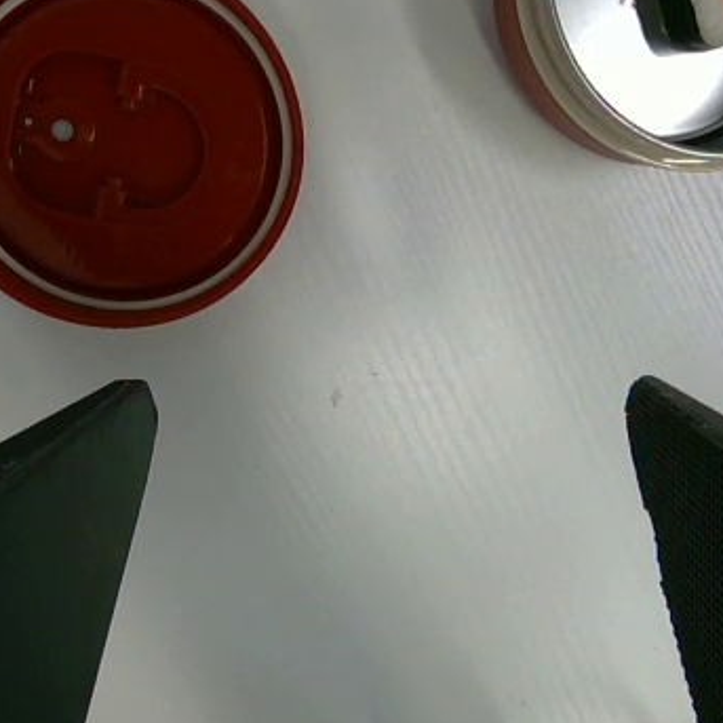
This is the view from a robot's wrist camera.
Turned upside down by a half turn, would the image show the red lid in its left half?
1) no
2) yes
1)
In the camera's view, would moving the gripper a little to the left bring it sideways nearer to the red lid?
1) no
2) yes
2)
